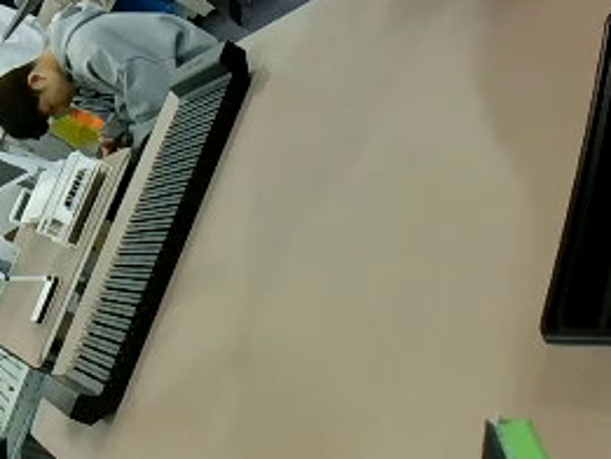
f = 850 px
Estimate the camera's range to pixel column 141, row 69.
258.1 cm from the camera.
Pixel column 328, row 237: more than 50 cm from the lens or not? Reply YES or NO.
YES
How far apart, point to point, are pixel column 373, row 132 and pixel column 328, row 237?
Looks like 9.4 cm.
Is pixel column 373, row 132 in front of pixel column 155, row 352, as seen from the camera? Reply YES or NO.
YES
